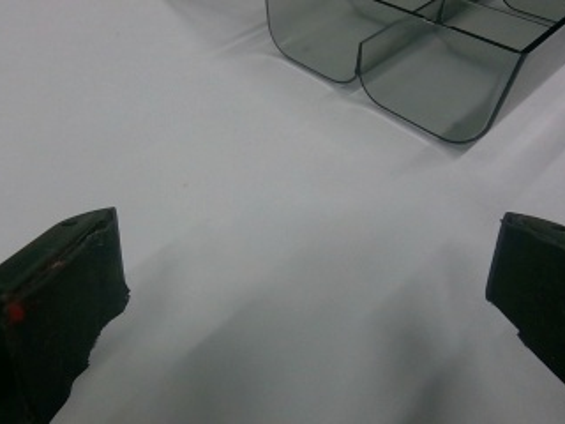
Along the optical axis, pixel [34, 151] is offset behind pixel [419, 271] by 4.6 cm.
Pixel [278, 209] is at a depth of 14.5 cm.
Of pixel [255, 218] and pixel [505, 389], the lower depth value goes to pixel [505, 389].
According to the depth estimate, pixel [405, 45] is 14.6 cm from the camera.
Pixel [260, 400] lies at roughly 10.6 cm from the camera.
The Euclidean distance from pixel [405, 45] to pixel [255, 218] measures 8.7 cm.
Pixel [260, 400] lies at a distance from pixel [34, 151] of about 15.1 cm.
